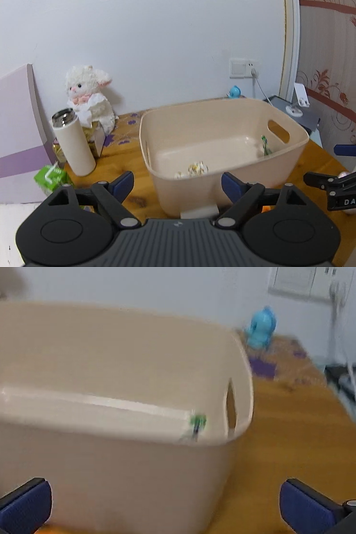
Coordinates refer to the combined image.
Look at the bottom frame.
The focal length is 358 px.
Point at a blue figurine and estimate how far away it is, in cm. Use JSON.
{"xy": [261, 326], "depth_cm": 60.7}
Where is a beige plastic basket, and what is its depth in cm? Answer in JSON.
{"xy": [87, 456], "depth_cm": 20.6}
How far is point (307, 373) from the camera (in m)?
0.57
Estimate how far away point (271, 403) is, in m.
0.47
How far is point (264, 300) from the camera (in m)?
0.67
